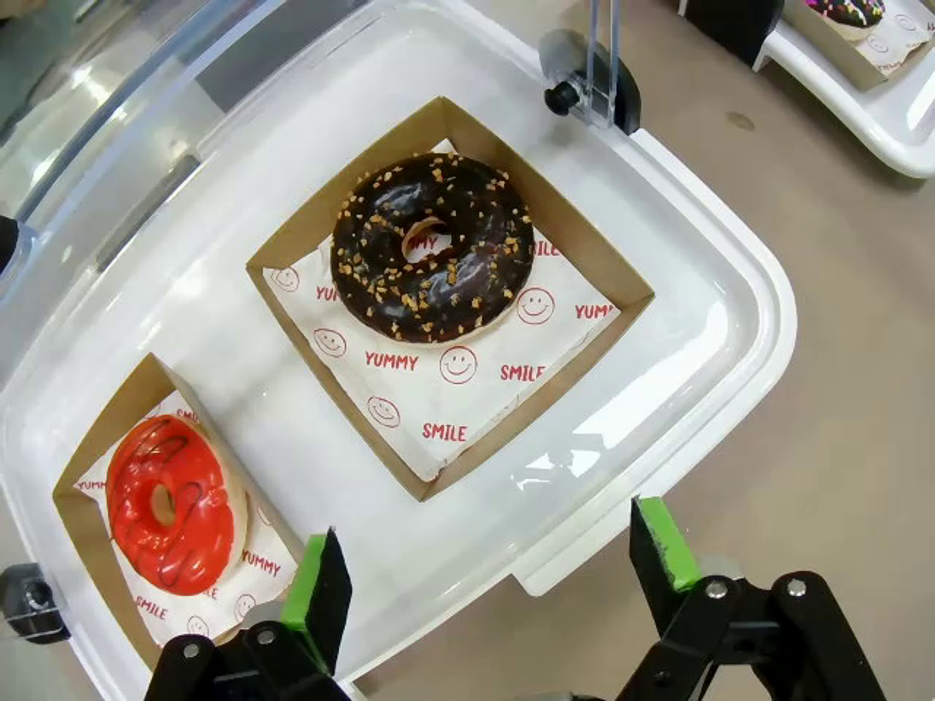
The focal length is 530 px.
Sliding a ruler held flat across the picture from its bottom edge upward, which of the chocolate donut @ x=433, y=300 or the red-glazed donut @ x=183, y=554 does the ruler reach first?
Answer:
The red-glazed donut
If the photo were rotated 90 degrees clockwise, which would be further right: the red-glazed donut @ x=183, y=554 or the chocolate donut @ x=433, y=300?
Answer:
The chocolate donut
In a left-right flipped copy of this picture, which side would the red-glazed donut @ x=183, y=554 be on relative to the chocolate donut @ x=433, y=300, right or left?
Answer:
Right
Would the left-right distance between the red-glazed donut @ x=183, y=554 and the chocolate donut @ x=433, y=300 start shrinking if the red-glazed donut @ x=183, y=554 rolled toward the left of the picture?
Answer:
No
